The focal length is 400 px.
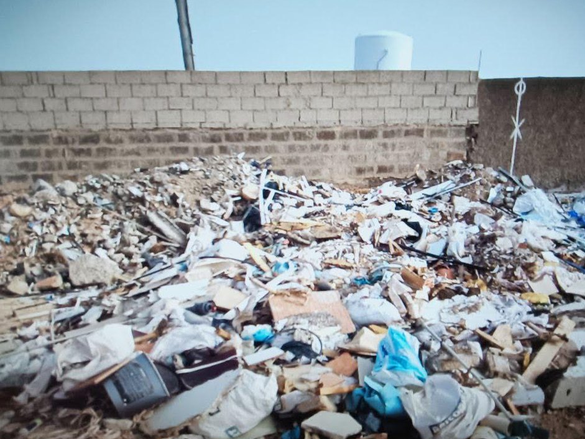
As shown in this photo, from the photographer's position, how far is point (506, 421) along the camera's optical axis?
87.0 inches

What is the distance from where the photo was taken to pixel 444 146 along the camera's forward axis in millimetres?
6526

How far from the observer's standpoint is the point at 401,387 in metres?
2.44

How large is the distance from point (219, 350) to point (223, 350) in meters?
0.04

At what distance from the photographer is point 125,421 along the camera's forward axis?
236cm

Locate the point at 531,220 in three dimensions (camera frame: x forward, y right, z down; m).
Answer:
(5.19, 3.12, 0.02)

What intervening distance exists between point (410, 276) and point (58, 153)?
520 cm

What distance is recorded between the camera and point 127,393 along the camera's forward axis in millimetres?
2428

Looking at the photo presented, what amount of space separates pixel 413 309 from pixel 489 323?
61 cm

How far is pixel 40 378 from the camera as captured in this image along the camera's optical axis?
265 centimetres

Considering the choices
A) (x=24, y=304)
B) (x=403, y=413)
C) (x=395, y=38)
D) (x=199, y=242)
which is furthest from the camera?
(x=395, y=38)

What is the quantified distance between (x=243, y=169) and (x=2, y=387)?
155 inches

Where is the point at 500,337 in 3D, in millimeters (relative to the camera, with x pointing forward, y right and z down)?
(3061, 1610, 913)

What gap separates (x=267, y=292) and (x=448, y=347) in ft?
5.13

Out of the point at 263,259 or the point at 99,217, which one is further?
the point at 99,217

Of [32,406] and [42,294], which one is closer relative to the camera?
[32,406]

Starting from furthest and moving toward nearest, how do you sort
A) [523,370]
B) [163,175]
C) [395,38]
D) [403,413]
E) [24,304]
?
[395,38]
[163,175]
[24,304]
[523,370]
[403,413]

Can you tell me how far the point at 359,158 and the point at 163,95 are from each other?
3082mm

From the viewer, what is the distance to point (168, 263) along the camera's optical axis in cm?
440

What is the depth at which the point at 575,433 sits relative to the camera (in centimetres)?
227

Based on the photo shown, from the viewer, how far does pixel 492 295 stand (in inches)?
146

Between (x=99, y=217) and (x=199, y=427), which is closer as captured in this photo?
(x=199, y=427)

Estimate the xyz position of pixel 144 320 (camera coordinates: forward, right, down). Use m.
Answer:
(3.30, -1.20, 0.82)
